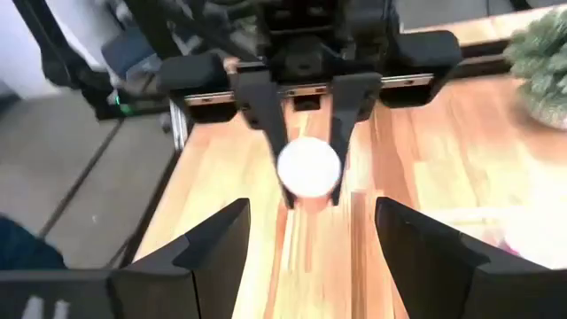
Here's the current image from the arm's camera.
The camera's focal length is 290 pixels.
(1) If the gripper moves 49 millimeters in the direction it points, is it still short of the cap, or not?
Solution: no
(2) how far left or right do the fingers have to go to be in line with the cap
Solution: Roughly 2 millimeters to the left.
